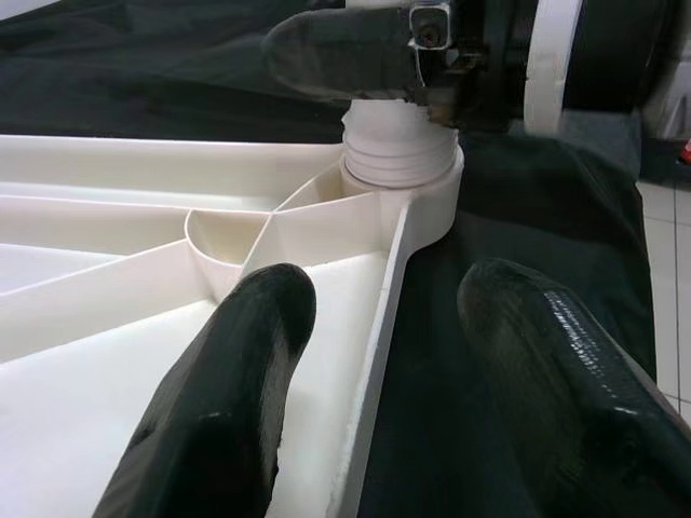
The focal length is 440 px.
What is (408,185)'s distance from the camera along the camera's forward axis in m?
0.18

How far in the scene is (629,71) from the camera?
117mm

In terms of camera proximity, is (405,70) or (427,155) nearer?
(405,70)

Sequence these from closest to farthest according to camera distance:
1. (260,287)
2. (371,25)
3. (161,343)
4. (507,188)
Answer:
(260,287)
(371,25)
(161,343)
(507,188)

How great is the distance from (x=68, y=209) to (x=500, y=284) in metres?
0.19

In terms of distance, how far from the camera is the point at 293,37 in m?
0.13

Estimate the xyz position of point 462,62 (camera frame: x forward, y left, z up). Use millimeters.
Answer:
(128, -32, 57)

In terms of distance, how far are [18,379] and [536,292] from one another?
0.18 meters

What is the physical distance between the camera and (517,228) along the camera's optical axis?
7.89 inches

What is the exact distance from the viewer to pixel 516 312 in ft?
0.25

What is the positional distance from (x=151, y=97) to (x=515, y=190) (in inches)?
9.99

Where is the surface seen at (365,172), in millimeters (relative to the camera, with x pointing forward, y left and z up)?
(180, -6, 35)

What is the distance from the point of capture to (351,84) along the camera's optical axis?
139 mm

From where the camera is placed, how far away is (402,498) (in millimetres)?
124

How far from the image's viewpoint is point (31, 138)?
8.71 inches

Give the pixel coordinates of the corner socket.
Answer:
(434,205)

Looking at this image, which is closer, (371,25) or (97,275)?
(371,25)

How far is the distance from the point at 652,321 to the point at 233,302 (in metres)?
0.16
